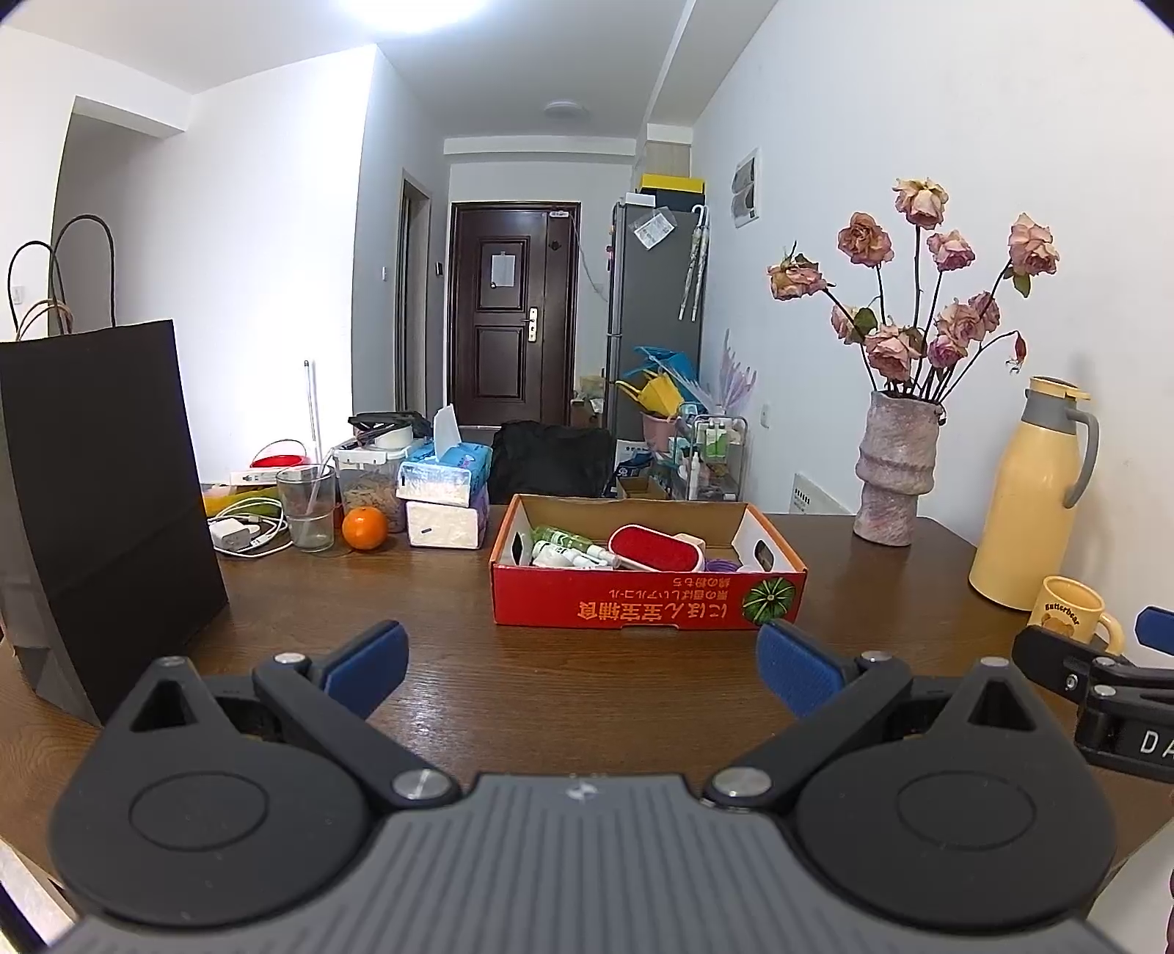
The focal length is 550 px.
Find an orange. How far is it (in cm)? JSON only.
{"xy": [365, 529], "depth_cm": 69.2}
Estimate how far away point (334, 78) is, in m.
2.208
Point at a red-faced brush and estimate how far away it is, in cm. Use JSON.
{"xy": [654, 549], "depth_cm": 67.3}
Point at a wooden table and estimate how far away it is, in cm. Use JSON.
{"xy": [456, 705], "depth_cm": 42.8}
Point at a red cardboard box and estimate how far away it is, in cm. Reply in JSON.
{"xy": [646, 599], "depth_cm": 54.3}
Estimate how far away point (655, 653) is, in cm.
51.9
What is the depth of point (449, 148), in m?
4.062
